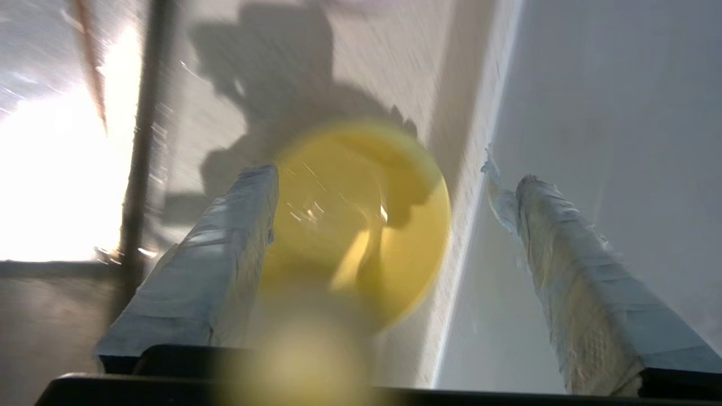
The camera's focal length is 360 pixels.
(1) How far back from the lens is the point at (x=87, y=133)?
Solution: approximately 33.7 cm
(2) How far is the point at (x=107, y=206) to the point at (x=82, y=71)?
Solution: approximately 12.5 cm
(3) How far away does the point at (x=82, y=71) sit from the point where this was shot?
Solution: approximately 32.8 cm
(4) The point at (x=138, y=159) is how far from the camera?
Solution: approximately 35.7 cm
